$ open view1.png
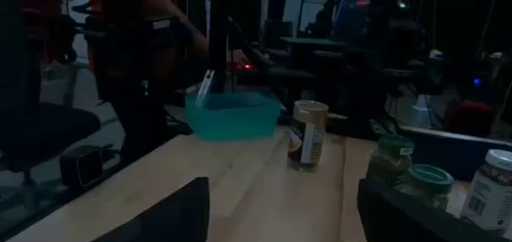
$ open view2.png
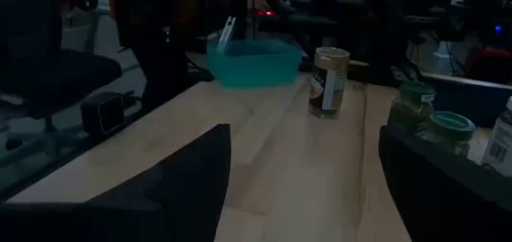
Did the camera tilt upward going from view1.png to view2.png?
No.
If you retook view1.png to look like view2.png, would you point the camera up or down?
Down.
